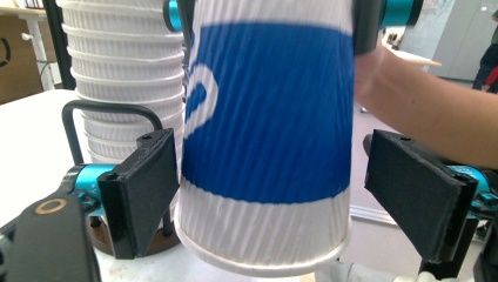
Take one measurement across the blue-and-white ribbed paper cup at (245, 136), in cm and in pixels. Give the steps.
Physical size ≈ 5.6 cm
Edge pixels: (185, 134), (350, 140)
Apparent size = √((350 − 185)² + (140 − 134)²) = 165 px
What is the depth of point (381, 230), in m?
1.024
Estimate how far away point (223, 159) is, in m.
0.079
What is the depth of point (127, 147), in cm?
18.2
